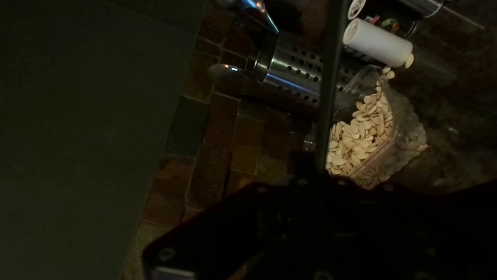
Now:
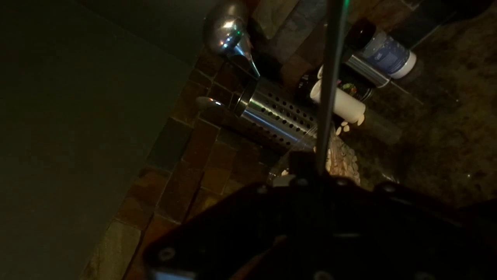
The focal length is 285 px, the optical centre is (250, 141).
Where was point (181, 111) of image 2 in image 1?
[193, 87]
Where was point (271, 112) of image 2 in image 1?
[298, 71]
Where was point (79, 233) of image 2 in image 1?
[104, 244]
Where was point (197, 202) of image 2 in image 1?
[231, 187]
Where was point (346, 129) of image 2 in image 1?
[390, 76]
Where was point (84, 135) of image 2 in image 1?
[88, 131]
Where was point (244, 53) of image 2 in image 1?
[255, 4]
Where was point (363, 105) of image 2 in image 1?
[409, 43]
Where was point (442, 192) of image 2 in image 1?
out of view
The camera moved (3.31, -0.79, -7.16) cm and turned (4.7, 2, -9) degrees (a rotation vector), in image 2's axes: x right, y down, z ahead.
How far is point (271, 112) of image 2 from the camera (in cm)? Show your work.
Match in image 1: (298, 71)
Lens distortion: small
Without the rotation = (298, 71) rotated by (-4.7, -2, 9) degrees = (296, 103)
Parallax in x = 296 − 271 = 25 px
Pixels from centre = 296 − 250 = 46 px
Depth = (focal length × move right − pixels from centre × move ahead) ÷ parallax = (285 × 3.31 − 46 × (-7.16)) ÷ 25 = (943.35 − (-329.36)) ÷ 25 = 1272.71 ÷ 25 = 50.9 cm
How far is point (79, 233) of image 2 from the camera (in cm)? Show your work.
Match in image 1: (104, 244)
Lens distortion: small
Without the rotation = (104, 244) rotated by (-4.7, -2, 9) degrees = (69, 247)
Parallax in y = 247 − 233 = 14 px
Pixels from centre = 247 − 141 = 106 px
Depth = (focal length × move down − pixels from centre × move ahead) ÷ parallax = (285 × (-0.79) − 106 × (-7.16)) ÷ 14 = (-225.15 − (-758.96)) ÷ 14 = 533.81 ÷ 14 = 38.1 cm
